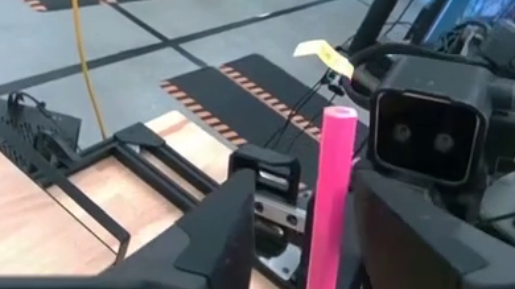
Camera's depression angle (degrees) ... 33
